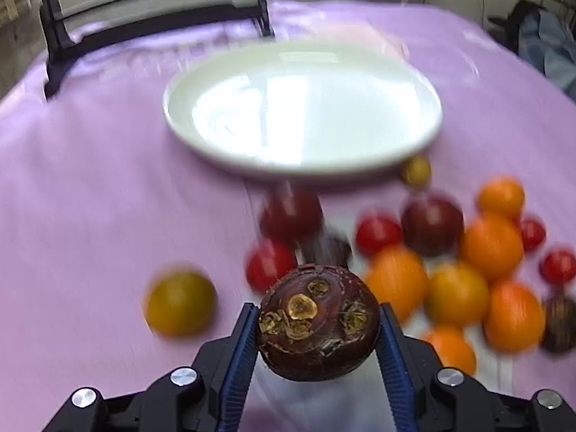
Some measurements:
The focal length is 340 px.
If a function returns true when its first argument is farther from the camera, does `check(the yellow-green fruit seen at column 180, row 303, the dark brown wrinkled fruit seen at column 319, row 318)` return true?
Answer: Yes.
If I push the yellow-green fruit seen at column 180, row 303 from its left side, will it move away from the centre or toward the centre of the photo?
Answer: Toward the centre.
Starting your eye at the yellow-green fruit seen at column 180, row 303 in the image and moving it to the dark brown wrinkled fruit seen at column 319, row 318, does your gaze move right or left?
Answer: Right.
